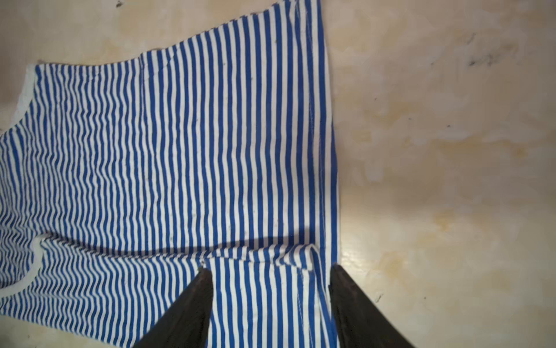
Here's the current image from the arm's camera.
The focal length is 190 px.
Is the spot at pixel (378, 313) or is the spot at pixel (352, 88) the farther one from the camera?
Answer:
The spot at pixel (352, 88)
Is the spot at pixel (112, 336) or is the spot at pixel (497, 90) the farther one from the camera?
Answer:
The spot at pixel (112, 336)
Give the 3D distance separating the spot at pixel (378, 313) and the spot at pixel (352, 88).
Answer:
13.7cm
For this image, determine the depth of the spot at pixel (449, 211).
Answer:
13.8cm
Give me the range from the camera to the spot at pixel (393, 289).
Answer:
15.1cm
